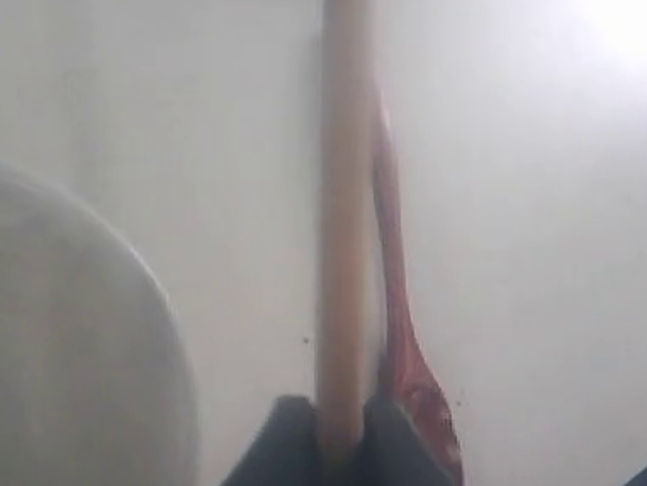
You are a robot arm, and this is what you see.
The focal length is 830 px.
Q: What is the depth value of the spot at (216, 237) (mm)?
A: 266
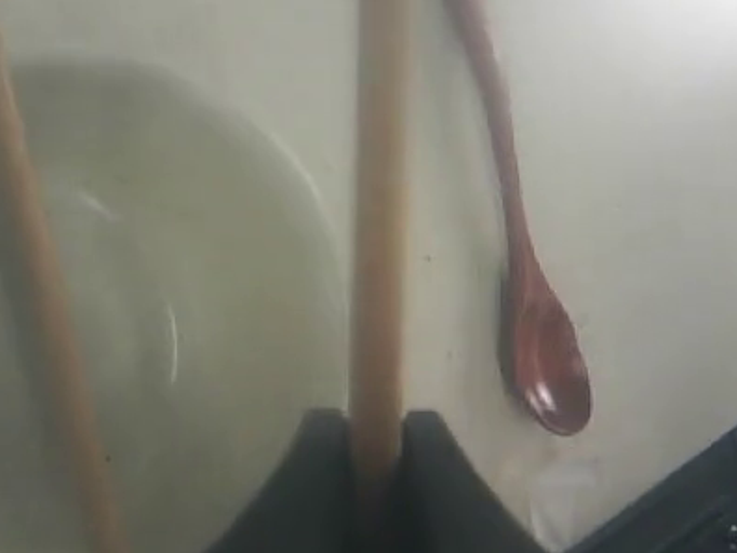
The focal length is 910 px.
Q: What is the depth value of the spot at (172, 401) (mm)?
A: 247
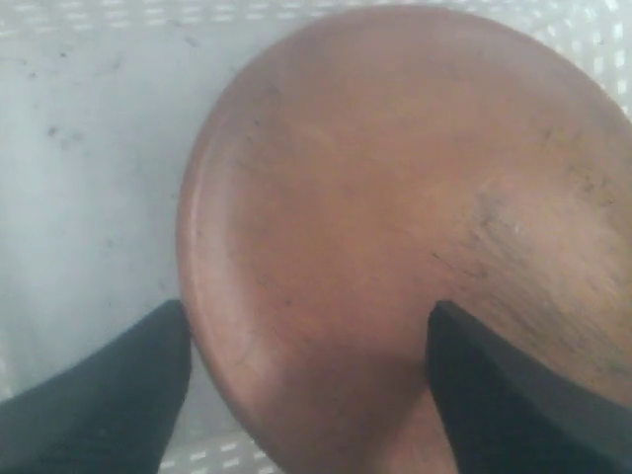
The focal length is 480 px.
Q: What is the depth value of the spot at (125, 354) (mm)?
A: 87
